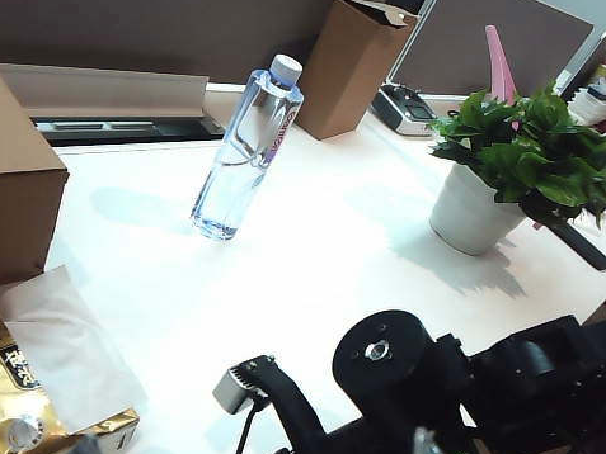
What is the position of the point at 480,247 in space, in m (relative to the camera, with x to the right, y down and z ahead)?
(0.301, 0.035, 0.971)

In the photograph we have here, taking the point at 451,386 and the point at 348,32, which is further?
the point at 348,32

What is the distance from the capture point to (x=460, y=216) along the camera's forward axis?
93.8 centimetres

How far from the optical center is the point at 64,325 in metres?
0.44

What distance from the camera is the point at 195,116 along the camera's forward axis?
3.105 feet

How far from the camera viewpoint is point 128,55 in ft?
2.78

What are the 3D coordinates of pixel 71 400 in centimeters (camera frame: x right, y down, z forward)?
(-15.7, 11.8, 39.8)

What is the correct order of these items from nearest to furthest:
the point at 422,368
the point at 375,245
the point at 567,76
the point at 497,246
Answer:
the point at 422,368 < the point at 375,245 < the point at 497,246 < the point at 567,76

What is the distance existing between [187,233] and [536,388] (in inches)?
18.15

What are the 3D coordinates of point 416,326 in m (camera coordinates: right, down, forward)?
(0.067, 0.059, 0.339)

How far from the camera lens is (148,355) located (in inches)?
20.83

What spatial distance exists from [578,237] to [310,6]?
767 mm

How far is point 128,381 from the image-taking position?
0.45 meters

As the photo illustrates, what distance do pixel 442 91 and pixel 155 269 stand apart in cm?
125.3

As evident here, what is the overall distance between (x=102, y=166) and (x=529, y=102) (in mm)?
645

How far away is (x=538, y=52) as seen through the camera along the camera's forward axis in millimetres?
1904

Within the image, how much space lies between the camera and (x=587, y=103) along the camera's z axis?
93.67 inches

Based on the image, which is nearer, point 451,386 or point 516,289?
point 451,386

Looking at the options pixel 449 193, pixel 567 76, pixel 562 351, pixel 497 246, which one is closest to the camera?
pixel 562 351

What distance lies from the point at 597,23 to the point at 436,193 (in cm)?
255.8

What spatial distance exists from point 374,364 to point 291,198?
550 mm

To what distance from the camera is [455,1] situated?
4.622ft

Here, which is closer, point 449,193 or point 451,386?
point 451,386
